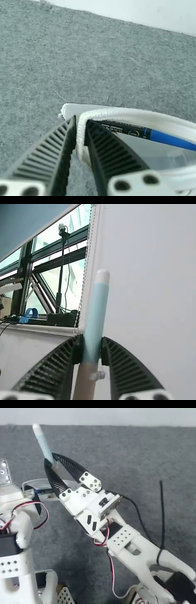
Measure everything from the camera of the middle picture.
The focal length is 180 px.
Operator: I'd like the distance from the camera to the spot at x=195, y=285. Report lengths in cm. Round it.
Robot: 41 cm
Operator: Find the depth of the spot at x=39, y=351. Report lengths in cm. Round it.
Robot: 81 cm
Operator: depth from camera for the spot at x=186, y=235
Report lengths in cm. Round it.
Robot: 44 cm
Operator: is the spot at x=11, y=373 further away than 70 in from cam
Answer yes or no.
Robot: no
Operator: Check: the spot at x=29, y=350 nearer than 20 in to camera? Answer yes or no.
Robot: no
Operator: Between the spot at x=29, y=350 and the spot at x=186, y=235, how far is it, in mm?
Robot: 775 mm
